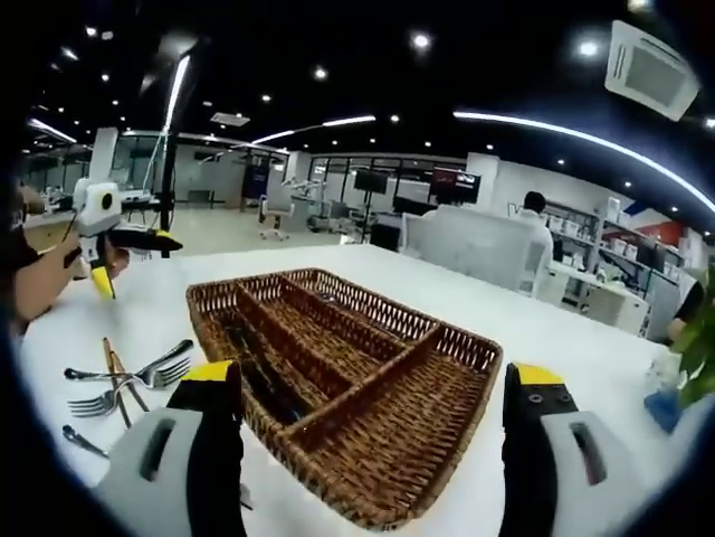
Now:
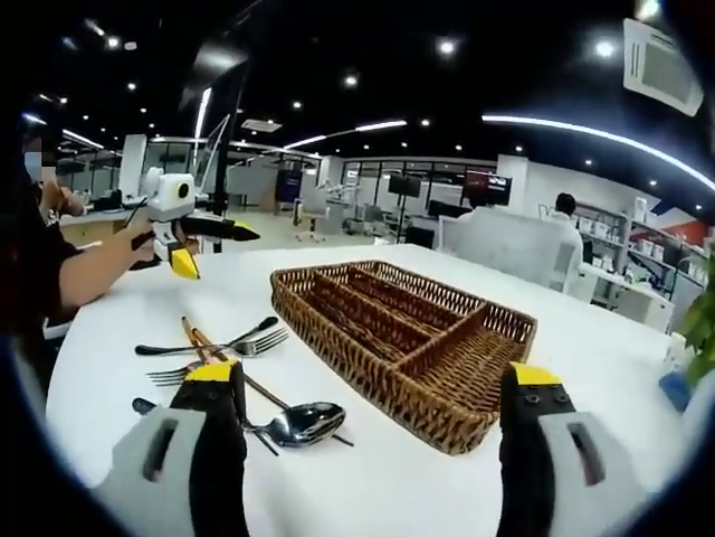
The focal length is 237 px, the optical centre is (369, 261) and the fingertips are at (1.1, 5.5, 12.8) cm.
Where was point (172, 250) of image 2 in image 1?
[94, 267]
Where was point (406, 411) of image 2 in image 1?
[311, 478]
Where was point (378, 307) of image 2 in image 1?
[296, 334]
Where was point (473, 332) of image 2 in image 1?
[421, 361]
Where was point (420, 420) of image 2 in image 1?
[329, 491]
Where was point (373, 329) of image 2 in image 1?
[293, 360]
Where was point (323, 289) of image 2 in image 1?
[246, 306]
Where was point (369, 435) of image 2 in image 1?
[272, 498]
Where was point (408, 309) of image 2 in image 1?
[342, 332]
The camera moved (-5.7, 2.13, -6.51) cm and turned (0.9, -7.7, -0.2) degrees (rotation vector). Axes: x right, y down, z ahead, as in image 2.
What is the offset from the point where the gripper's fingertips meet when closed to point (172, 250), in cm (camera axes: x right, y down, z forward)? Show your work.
Same point in image 1: (94, 267)
Lens distortion: too large to triangulate
Estimated depth ~ 20.6 cm
Right of the camera ~ -23.2 cm
Down from the camera ~ -1.3 cm
From the fingertips = (right, down, depth) - fingertips = (-23.2, -1.3, 20.6) - (1.1, 5.5, 12.8) = (-24.3, -6.8, 7.8) cm
If I closed now, would that point be between the fingertips? no
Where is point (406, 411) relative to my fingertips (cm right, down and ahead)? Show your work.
Same point in image 1: (311, 478)
Lens distortion: too large to triangulate
Estimated depth ~ 16.7 cm
Right of the camera ~ 3.0 cm
Down from the camera ~ 12.5 cm
From the fingertips = (right, down, depth) - fingertips = (3.0, 12.5, 16.7) - (1.1, 5.5, 12.8) = (1.9, 7.0, 3.9) cm
If I closed now, would that point be between the fingertips? no
